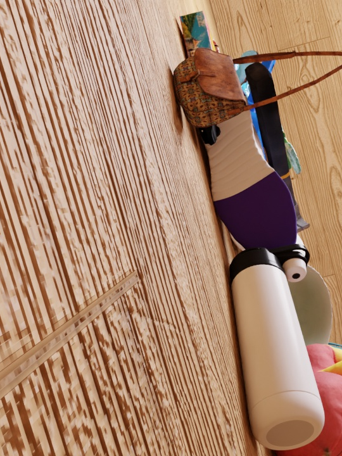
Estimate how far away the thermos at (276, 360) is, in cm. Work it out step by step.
Edges: (253, 249), (293, 449)
Real size across the line of sight ~ 21.3 cm
Size in pixels = sqrt((293 - 253)**2 + (449 - 249)**2) = 204 px
Focal length ~ 580 px
Distance = focal length * real size / size in pixels = 580 * 21.3 / 204 = 60.6 cm
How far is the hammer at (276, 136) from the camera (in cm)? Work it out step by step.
Edges: (257, 62), (298, 230)
Real size across the line of sight ~ 24.7 cm
Size in pixels = sqrt((298 - 257)**2 + (230 - 62)**2) = 173 px
Distance = focal length * real size / size in pixels = 580 * 24.7 / 173 = 82.8 cm
